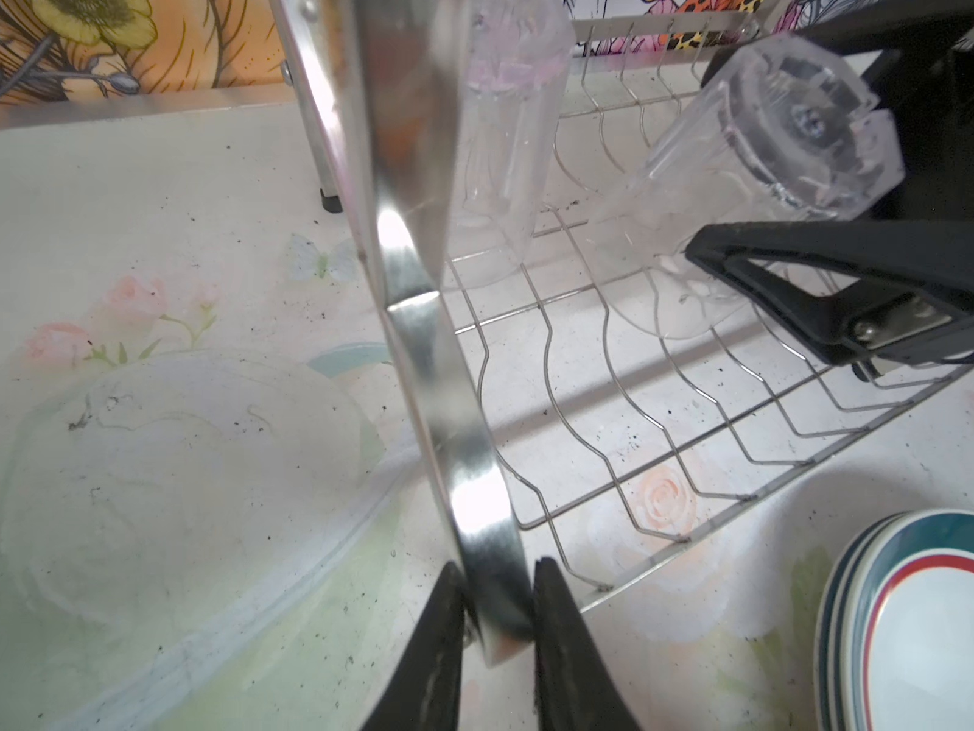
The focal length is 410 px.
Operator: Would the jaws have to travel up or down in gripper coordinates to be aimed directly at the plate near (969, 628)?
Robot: Down
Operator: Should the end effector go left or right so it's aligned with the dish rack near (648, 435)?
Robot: Right
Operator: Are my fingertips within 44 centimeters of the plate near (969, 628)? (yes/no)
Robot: Yes
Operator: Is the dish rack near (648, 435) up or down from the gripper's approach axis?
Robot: Down
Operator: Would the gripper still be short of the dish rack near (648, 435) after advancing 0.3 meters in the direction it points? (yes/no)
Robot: No
